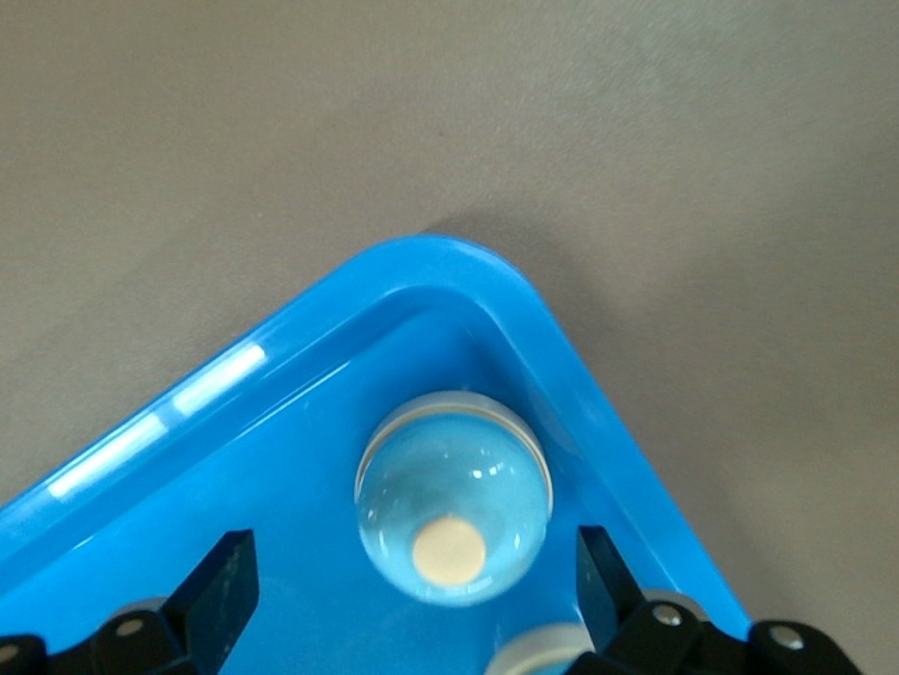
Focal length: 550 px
How far should the fingers shift up or down, in the wrist frame, to be in line with the tray at x=254, y=443 in cm? Digits only. Count up as positive. Answer: +2.1
Relative to the TCP, is the tray at x=254, y=443 off to the right? Answer: no
How far forward until the jaws are level with the tray at x=254, y=443 in cm? Digits only. Answer: 2.6
